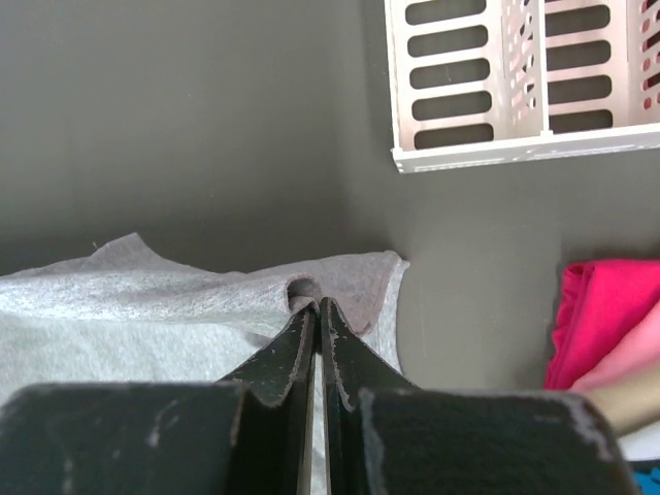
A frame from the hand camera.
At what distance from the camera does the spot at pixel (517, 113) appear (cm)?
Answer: 26.8cm
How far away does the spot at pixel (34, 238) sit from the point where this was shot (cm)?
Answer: 39.1cm
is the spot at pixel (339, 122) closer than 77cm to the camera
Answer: Yes
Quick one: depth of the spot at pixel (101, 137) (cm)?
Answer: 36.6cm
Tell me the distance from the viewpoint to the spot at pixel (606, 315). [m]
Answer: 0.271m
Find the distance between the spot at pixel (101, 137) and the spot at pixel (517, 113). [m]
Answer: 0.348m
